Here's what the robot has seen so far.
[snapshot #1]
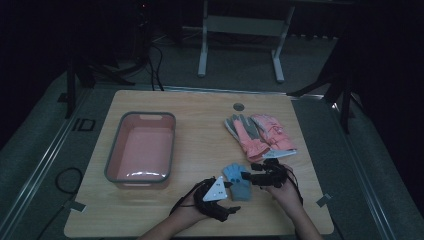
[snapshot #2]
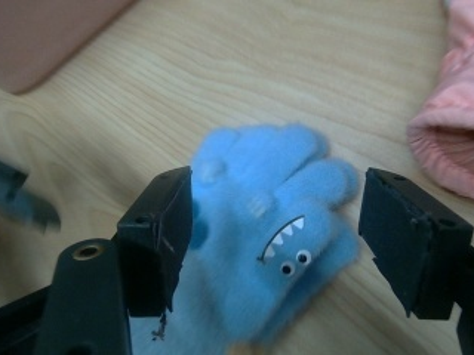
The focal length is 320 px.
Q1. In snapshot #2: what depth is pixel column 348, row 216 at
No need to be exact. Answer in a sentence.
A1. It's about 6 inches away.

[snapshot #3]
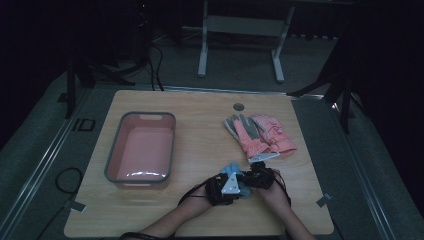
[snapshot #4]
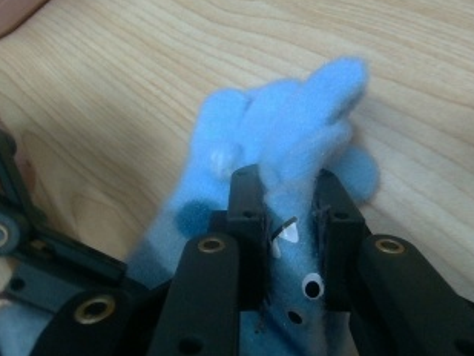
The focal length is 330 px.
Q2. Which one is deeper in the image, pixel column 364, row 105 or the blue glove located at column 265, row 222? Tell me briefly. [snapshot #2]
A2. Pixel column 364, row 105.

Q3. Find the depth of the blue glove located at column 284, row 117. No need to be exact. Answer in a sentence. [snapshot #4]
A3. It's roughly 4 inches from the lens.

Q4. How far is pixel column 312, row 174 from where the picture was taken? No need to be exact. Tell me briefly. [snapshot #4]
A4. 3 inches, roughly.

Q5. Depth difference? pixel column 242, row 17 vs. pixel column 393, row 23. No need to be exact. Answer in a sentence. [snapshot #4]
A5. Pixel column 242, row 17 is farther by 1 inch.

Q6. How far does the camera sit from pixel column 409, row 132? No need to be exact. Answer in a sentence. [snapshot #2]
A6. It's roughly 5 inches from the lens.

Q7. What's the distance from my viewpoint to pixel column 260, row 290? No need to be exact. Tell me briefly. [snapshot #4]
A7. About 3 inches from the camera.

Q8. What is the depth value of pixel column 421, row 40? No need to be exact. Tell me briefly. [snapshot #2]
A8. Around 7 inches.

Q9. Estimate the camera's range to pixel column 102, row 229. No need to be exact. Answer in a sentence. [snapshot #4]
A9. That's 5 inches.

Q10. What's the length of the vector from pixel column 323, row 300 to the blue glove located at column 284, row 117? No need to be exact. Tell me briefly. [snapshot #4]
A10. Estimated: 2 inches.

